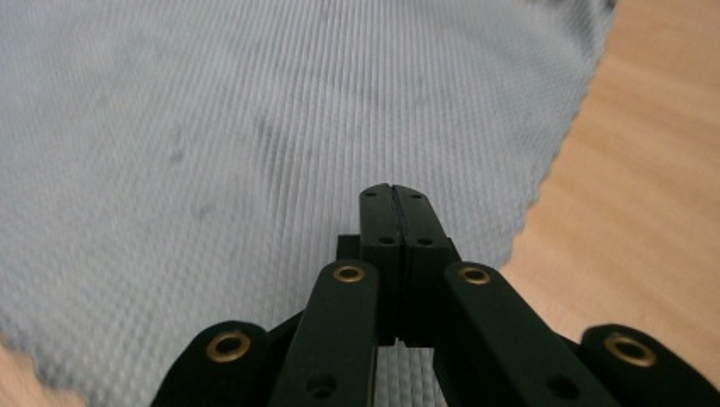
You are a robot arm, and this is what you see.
From the lens, pixel (445, 285) is about 7 cm away.
From the lens, pixel (354, 373) is about 5 cm away.
From the lens, pixel (459, 385) is about 7 cm away.
From the lens, pixel (442, 251) is about 8 cm away.
From the lens, pixel (474, 311) is about 6 cm away.
From the lens, pixel (405, 214) is about 9 cm away.
